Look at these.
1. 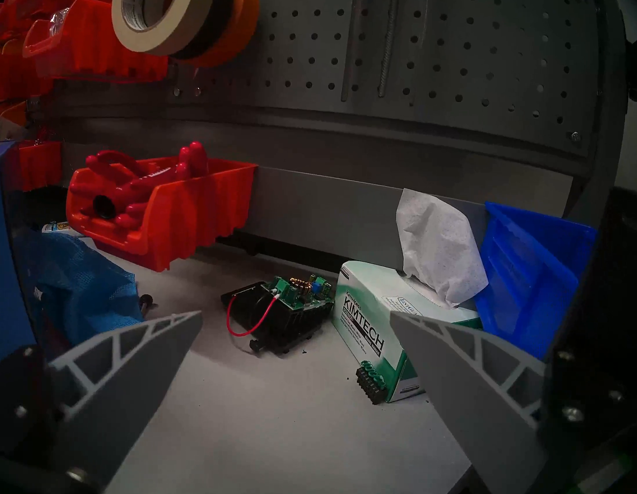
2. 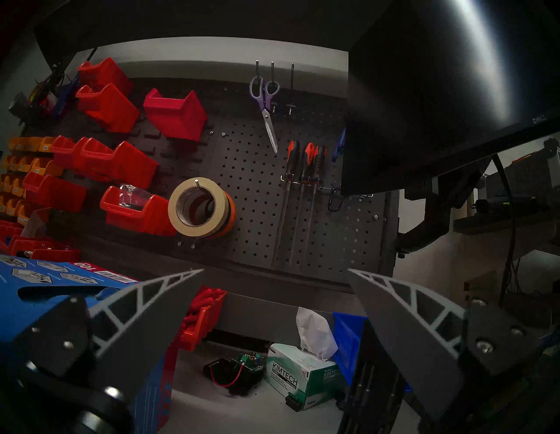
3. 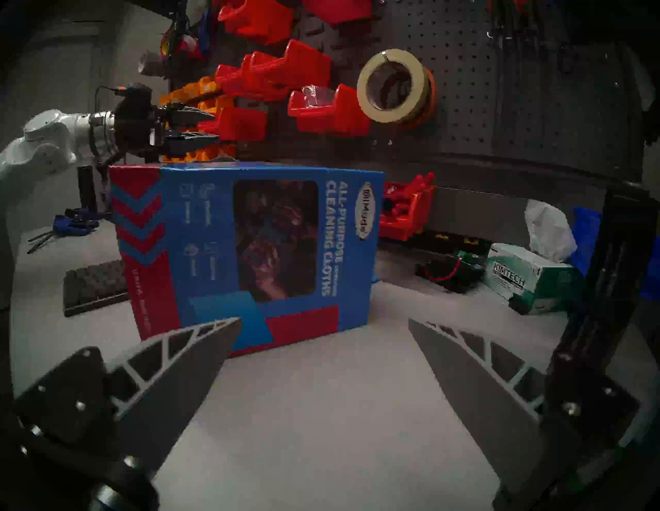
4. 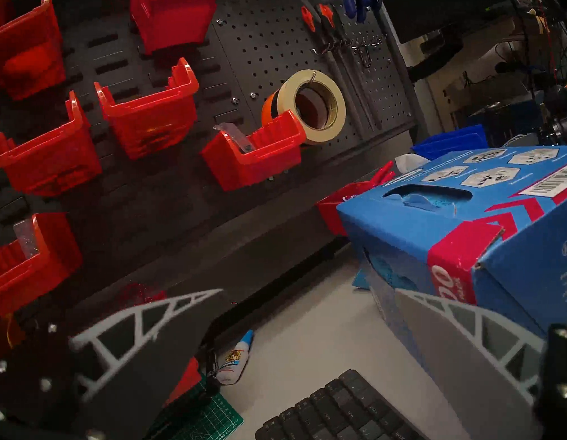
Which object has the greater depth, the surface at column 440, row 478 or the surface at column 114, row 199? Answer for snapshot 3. surface at column 114, row 199
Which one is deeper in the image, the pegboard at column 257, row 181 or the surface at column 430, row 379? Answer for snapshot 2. pegboard at column 257, row 181
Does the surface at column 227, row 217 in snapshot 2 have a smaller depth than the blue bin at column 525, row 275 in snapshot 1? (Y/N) N.
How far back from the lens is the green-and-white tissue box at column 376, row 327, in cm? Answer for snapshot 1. 24.2
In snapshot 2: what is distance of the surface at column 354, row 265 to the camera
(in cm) 48.5
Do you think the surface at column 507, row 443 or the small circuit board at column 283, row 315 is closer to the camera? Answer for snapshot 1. surface at column 507, row 443
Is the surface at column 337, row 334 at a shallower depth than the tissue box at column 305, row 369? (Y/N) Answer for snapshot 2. N.
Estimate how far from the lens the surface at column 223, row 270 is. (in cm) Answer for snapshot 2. 49.8
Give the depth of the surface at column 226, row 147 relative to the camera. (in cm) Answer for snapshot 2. 55.4
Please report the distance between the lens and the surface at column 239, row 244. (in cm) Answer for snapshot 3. 20.6
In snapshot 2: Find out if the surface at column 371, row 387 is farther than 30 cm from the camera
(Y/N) N.
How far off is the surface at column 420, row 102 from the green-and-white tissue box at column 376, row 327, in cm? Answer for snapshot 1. 21.5
